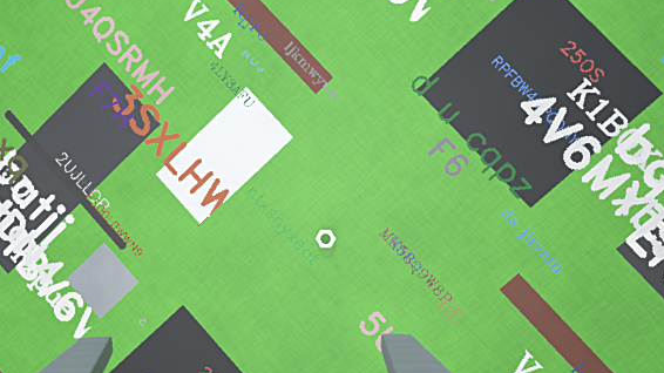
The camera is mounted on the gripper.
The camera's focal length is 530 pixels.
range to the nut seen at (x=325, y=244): 30.8 centimetres.
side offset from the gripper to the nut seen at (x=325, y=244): Right by 3.5 centimetres.
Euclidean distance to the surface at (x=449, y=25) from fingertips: 24.1 centimetres.
